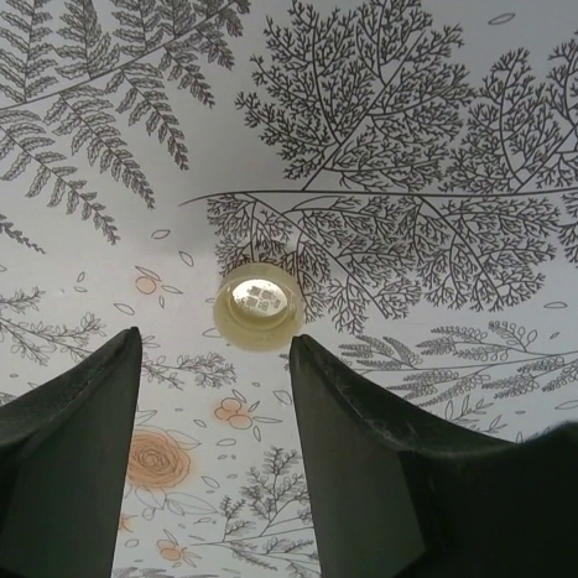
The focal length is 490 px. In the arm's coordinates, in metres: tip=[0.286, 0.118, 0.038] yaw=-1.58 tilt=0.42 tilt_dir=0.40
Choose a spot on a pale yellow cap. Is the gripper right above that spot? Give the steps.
Pale yellow cap: pixel (258, 311)
Spot straight below the gripper: (226, 305)
Gap right in the picture ≈ 0.011 m
Gap up in the picture ≈ -0.002 m
Picture right, in the arm's axes = (cos(yaw), sin(yaw)) = (cos(-1.58), sin(-1.58)) = (-0.009, -1.000)
Picture up, in the arm's axes = (-sin(yaw), cos(yaw)) = (1.000, -0.009)
Move = gap right * picture right + gap up * picture up = 0.011 * (-0.009, -1.000) + (-0.002) * (1.000, -0.009) = (-0.002, -0.011) m
New position = tip + move = (0.286, 0.118) + (-0.002, -0.011) = (0.284, 0.107) m
Length of the move = sqrt((-0.002)^2 + (-0.011)^2) = 0.011 m
Lined up (within 0.02 m)? 0.011 < 0.02, so yes
